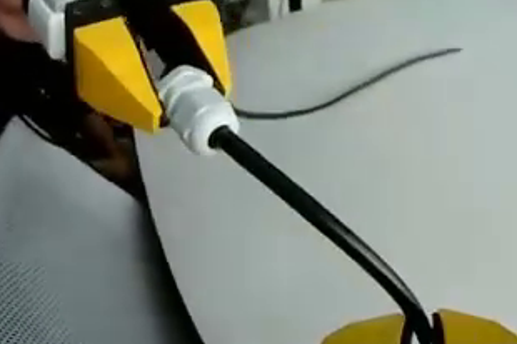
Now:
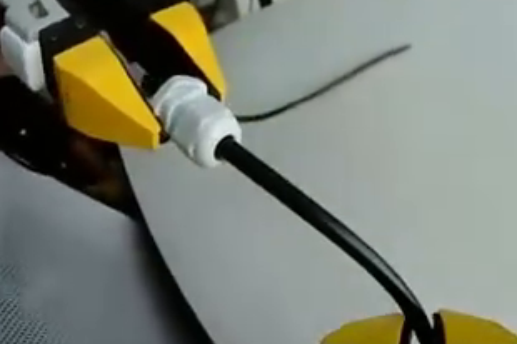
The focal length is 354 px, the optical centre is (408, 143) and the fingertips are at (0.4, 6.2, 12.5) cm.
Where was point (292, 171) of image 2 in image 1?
[297, 174]
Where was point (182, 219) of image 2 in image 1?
[184, 208]
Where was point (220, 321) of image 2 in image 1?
[211, 319]
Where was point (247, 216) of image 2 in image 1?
[247, 213]
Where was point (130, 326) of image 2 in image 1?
[122, 306]
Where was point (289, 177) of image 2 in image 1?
[293, 180]
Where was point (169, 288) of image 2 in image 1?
[163, 274]
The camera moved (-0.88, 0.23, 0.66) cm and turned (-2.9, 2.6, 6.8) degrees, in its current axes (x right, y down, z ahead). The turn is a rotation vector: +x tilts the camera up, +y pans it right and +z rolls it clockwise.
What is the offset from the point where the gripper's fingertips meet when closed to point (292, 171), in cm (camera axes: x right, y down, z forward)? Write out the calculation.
Match in image 1: (297, 174)
Lens distortion: small
Corrected for the turn = (297, 174) rotated by (2.9, -2.6, -6.8) degrees = (283, 170)
Parallax in x = 283 - 292 = -9 px, too small to triangulate
Depth by eye ≈ 32.4 cm
Right of the camera ≈ -11.1 cm
Down from the camera ≈ 2.7 cm
Offset = (right, down, depth) - fingertips = (-11.1, 2.7, 32.4) - (0.4, 6.2, 12.5) = (-11.5, -3.5, 19.9) cm
Would closing now pinch that exact spot? no
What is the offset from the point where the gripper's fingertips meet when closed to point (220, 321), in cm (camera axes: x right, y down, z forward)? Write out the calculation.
Match in image 1: (211, 319)
Lens distortion: too large to triangulate
Depth by eye ≈ 21.6 cm
Right of the camera ≈ -14.3 cm
Down from the camera ≈ 13.5 cm
Offset = (right, down, depth) - fingertips = (-14.3, 13.5, 21.6) - (0.4, 6.2, 12.5) = (-14.7, 7.3, 9.1) cm
Would closing now pinch that exact spot? no
